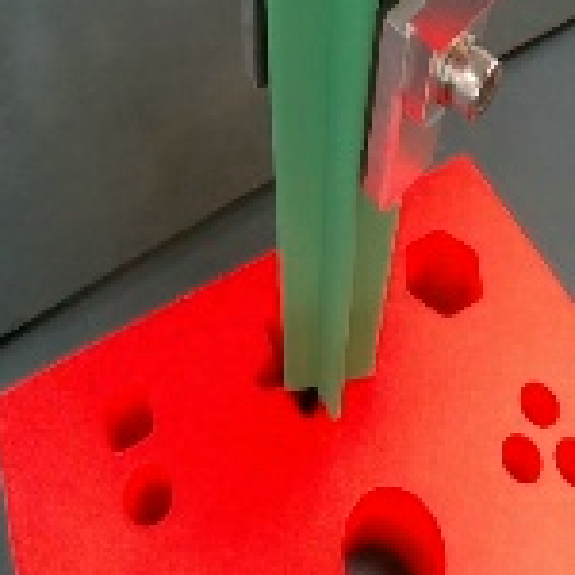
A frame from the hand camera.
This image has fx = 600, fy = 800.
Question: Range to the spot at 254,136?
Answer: 33.8 cm

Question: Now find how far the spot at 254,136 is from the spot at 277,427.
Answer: 14.9 cm

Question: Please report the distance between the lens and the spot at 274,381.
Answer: 25.5 cm

